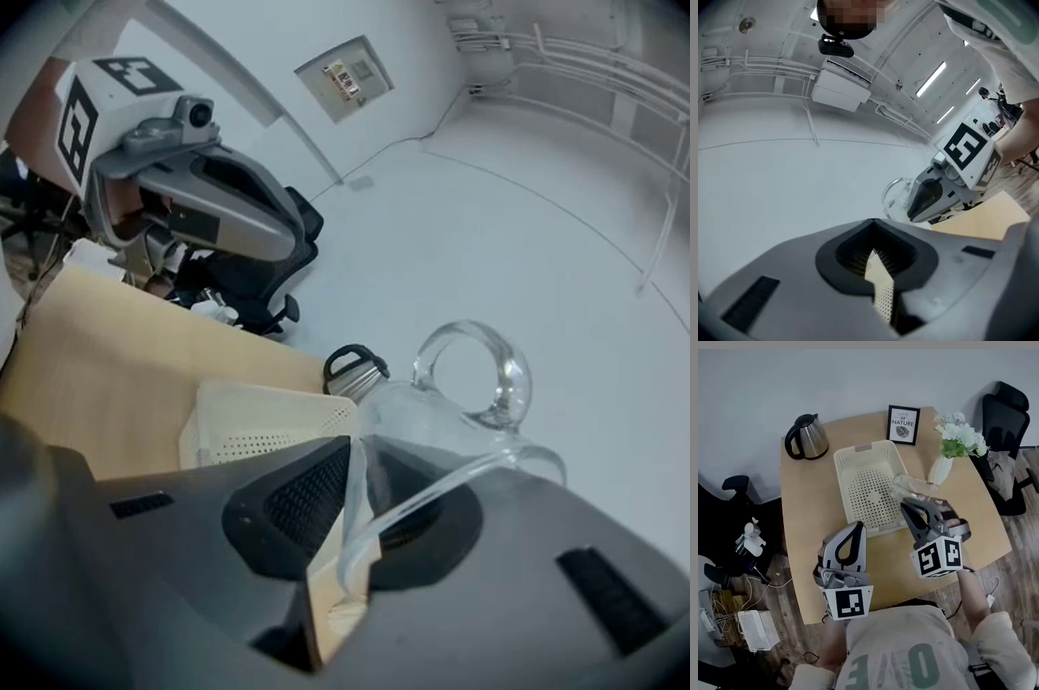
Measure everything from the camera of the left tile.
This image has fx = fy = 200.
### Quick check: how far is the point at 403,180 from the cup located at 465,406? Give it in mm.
The distance is about 1485 mm.

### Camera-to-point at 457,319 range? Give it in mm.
It's roughly 786 mm from the lens.

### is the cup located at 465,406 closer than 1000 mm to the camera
yes

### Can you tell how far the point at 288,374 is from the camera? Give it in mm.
Roughly 619 mm.

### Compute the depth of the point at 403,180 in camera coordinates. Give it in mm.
Roughly 1167 mm.

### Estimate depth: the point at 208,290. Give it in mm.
918 mm from the camera.

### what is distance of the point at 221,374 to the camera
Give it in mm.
Depth: 429 mm.

